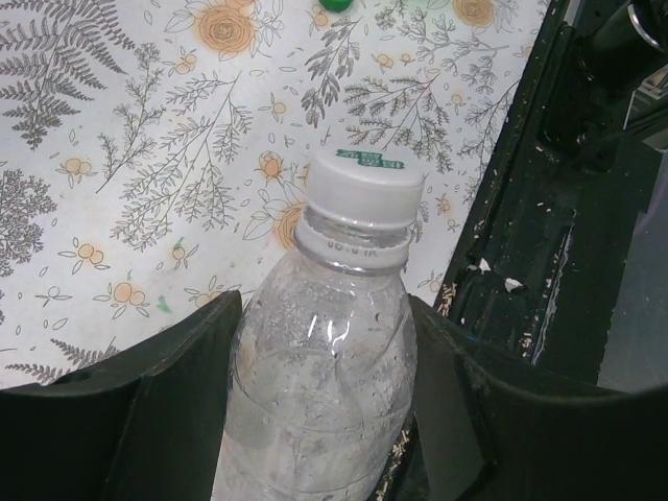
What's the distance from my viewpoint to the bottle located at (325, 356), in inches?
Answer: 4.2 inches
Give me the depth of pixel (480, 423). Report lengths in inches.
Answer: 3.0 inches
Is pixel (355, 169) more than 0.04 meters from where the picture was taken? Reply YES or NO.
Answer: YES
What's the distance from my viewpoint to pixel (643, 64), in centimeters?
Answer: 32.6 centimeters
